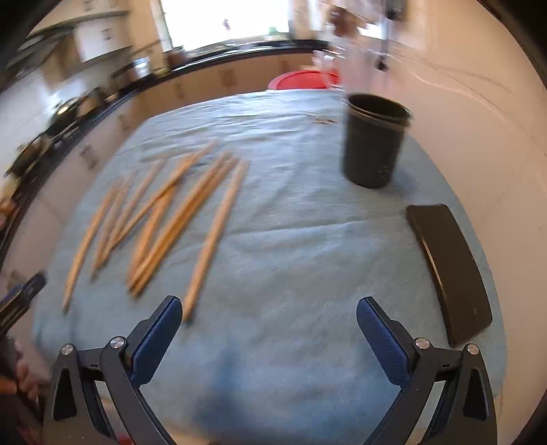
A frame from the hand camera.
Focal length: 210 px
Pixel (x=342, y=167) further away than the upright black cup at (x=374, y=140)? Yep.
If I'm looking through this camera, how far away is pixel (x=355, y=73), in inches? The depth is 13.1 inches.
I'm wondering how far the upright black cup at (x=374, y=140) is from pixel (x=342, y=167). Give it in inches. About 2.7 inches.
How far away from the viewer does pixel (x=344, y=309) sit, in inches? 6.2 inches, roughly.
Which sits closer to the camera, pixel (x=197, y=290) or pixel (x=293, y=388), in this frame? Pixel (x=293, y=388) is in front.
Compare the depth of pixel (x=155, y=275) and pixel (x=234, y=156). Which is farther? Pixel (x=234, y=156) is deeper.
